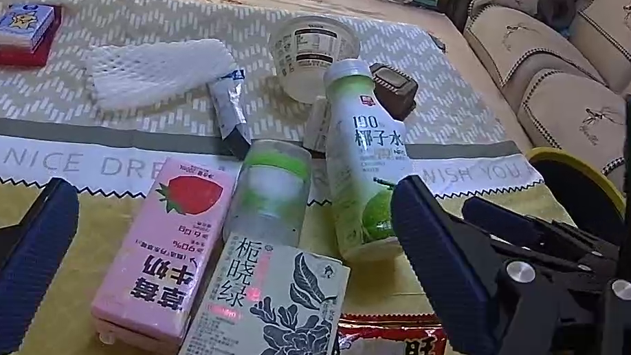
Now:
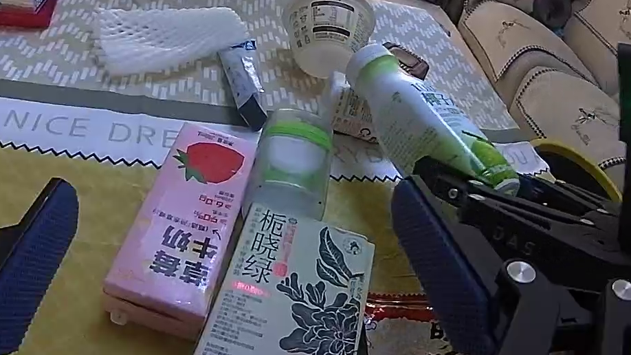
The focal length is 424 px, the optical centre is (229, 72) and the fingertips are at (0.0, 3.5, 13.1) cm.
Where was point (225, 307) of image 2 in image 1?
[200, 328]
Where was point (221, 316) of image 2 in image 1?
[196, 337]
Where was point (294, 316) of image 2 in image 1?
[265, 337]
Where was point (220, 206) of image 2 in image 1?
[198, 235]
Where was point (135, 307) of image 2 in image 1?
[119, 329]
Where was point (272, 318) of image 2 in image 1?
[244, 339]
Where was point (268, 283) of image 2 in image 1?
[242, 306]
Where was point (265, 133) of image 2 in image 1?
[245, 163]
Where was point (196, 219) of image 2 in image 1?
[175, 248]
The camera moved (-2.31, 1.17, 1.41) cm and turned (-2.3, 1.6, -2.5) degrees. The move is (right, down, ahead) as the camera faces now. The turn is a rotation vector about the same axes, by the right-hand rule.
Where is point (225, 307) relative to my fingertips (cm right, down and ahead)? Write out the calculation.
Match in image 1: (200, 328)
Lens distortion: too large to triangulate
Depth ≈ 17.0 cm
Right of the camera ≈ -0.2 cm
Down from the camera ≈ 10.6 cm
Offset = (right, down, depth) − fingertips = (-0.2, 10.6, 17.0) − (0.0, 3.5, 13.1) = (-0.2, 7.1, 3.9) cm
Is that point where the fingertips would close? no
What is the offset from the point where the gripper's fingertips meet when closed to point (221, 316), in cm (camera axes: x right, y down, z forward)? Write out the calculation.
Match in image 1: (196, 337)
Lens distortion: too large to triangulate
Depth ≈ 16.5 cm
Right of the camera ≈ -0.4 cm
Down from the camera ≈ 10.8 cm
Offset = (right, down, depth) − fingertips = (-0.4, 10.8, 16.5) − (0.0, 3.5, 13.1) = (-0.4, 7.3, 3.4) cm
Is that point where the fingertips would close? no
